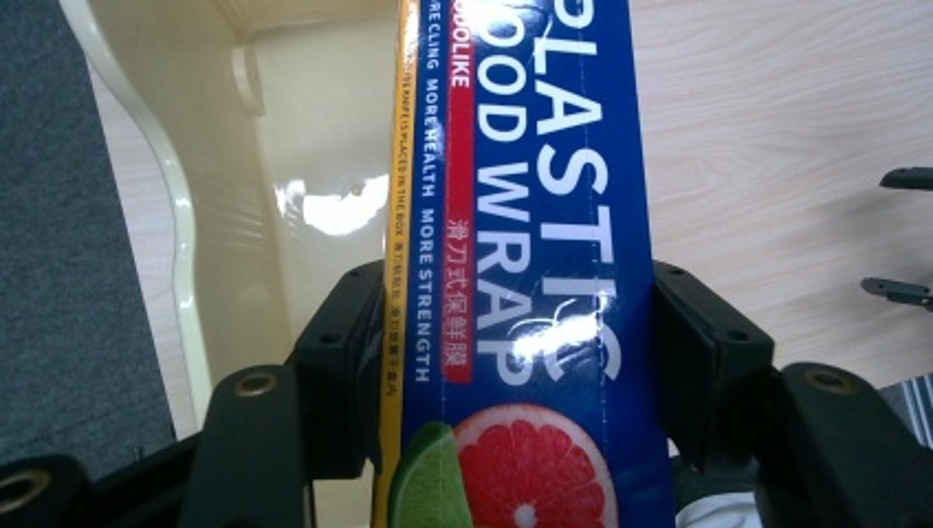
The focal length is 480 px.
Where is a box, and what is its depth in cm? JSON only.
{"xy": [527, 445], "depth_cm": 8.2}
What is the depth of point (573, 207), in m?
0.096
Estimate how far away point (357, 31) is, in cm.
38.9
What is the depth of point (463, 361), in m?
0.086
